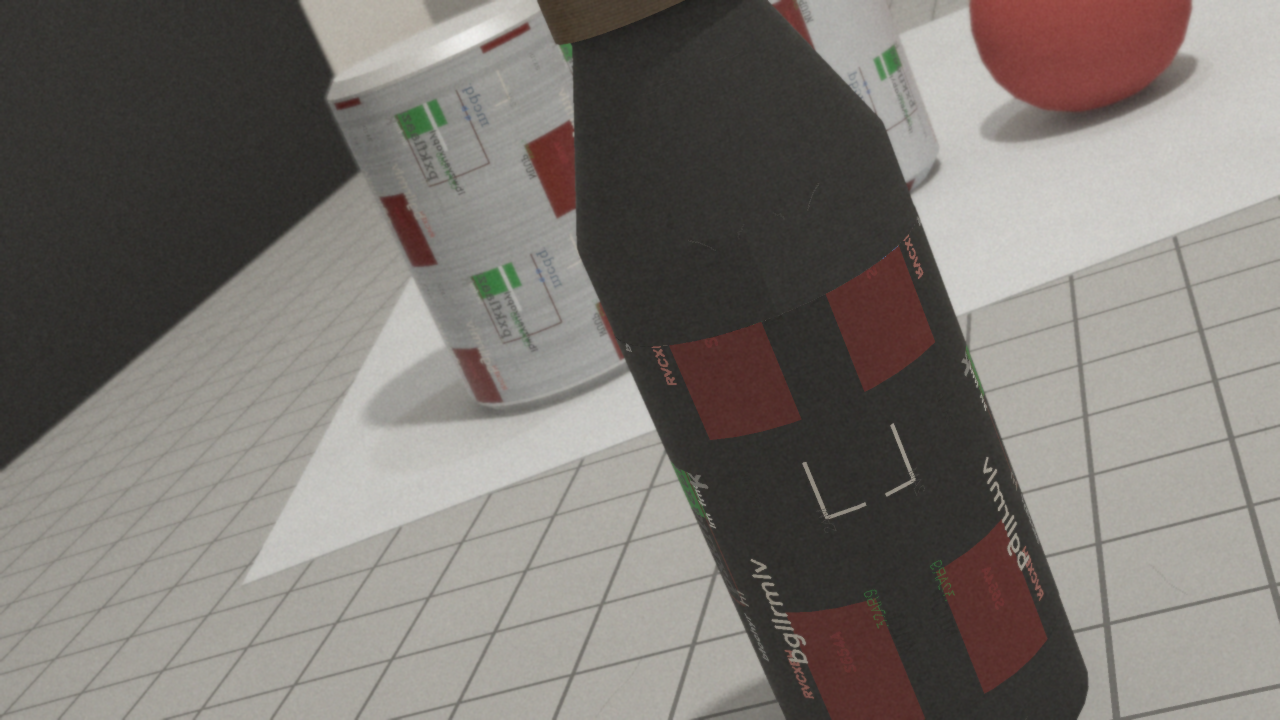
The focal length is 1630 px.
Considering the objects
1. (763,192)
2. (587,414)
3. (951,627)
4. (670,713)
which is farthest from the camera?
(587,414)

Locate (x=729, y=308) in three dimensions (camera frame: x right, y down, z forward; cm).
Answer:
(1.2, -0.7, 21.8)

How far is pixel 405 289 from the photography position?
71.1 centimetres

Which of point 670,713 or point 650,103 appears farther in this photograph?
point 670,713

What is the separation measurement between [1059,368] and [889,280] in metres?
0.157

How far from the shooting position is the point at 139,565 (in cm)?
50.8

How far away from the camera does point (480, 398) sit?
1.634 feet

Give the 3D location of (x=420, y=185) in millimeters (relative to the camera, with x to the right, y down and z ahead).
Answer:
(-63, -50, 464)

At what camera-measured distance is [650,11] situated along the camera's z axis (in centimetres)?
21.4

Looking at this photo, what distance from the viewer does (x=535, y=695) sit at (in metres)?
0.326

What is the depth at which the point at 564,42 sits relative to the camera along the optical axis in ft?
0.731

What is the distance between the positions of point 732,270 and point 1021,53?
32.9 centimetres

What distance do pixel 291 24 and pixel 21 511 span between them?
2.679 feet

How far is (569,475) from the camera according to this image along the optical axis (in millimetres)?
429

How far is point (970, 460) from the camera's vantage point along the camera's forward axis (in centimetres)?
23.3

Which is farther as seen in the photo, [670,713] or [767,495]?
[670,713]

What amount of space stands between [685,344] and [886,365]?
0.028 meters
